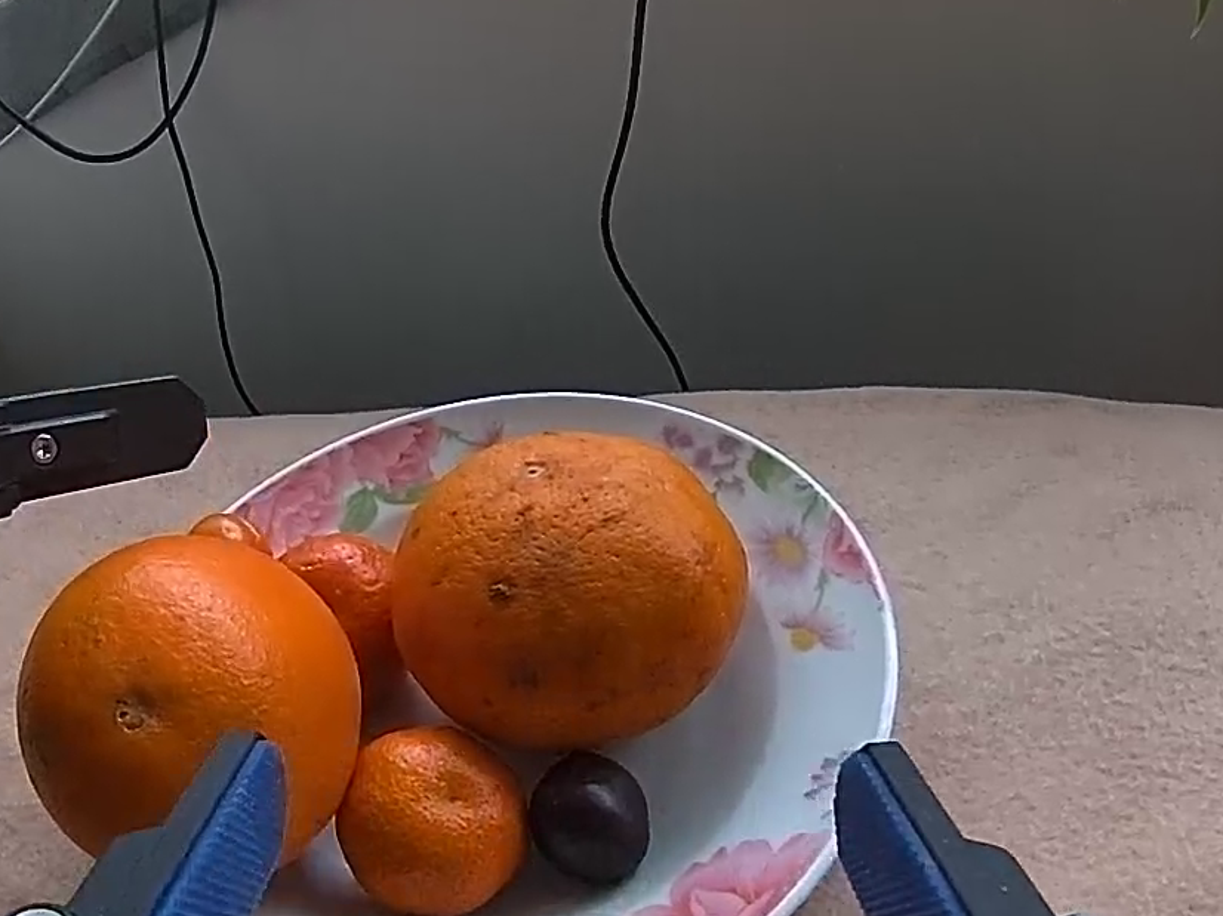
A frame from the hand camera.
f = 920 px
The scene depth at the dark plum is 16.4 centimetres.
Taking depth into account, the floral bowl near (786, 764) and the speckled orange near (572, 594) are 5.3 centimetres apart.
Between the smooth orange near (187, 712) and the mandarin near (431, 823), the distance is 5.2 centimetres.
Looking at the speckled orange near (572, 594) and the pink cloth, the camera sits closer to the speckled orange.
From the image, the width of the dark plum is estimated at 2.5 centimetres.
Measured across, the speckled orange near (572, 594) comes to 6.7 centimetres.
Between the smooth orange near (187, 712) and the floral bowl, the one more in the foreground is the smooth orange.
